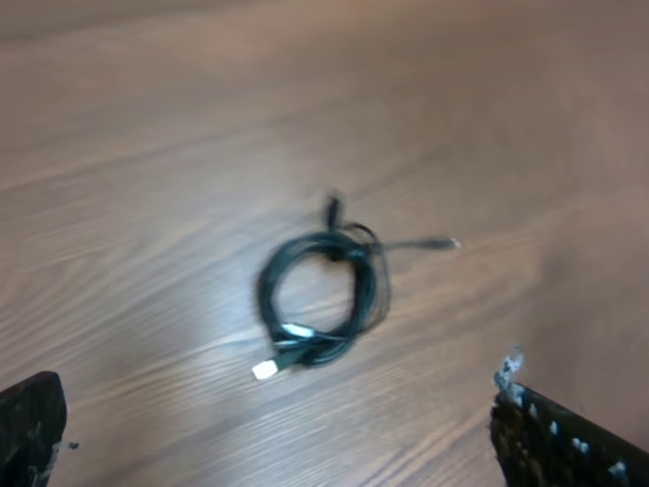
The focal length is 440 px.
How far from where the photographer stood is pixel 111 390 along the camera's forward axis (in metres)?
0.384

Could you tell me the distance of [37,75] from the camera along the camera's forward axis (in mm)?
436

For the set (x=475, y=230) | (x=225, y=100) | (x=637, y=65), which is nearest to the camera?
(x=225, y=100)

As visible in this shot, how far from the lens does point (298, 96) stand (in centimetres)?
51.3

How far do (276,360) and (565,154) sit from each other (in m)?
0.458

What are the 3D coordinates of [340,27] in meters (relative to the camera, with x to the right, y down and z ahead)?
(0.019, -0.271, 0.554)

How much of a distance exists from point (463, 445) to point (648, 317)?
0.968 ft

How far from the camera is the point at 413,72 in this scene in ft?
1.857

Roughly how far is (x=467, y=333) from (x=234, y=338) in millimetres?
253

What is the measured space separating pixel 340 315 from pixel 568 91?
1.496ft

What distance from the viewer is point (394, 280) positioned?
0.487 m

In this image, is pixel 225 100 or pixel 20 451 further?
pixel 225 100

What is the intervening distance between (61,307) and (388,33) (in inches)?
19.69

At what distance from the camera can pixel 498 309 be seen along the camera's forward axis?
512 millimetres

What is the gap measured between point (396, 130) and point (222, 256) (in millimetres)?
259

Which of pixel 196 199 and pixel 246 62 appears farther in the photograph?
pixel 246 62

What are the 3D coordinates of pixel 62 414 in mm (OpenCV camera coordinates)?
(-56, 37, 89)

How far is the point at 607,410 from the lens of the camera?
1.699 ft

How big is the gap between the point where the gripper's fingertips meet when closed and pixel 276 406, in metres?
0.351

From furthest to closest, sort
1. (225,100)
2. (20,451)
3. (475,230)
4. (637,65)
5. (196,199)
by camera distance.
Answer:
(637,65) > (475,230) > (225,100) > (196,199) > (20,451)

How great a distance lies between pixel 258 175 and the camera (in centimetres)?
47.5

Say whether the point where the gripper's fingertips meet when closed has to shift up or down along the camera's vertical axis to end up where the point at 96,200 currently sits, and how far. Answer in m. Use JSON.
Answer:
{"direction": "up", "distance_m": 0.077}

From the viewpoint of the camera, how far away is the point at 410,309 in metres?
0.483

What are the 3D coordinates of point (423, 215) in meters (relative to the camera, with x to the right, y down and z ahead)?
(0.113, -0.032, 0.517)

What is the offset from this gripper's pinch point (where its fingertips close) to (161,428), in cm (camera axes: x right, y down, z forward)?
(-13.9, 13.5, 29.3)

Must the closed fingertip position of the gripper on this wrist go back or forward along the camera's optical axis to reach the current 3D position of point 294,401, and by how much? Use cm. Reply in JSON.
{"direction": "forward", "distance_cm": 33.2}
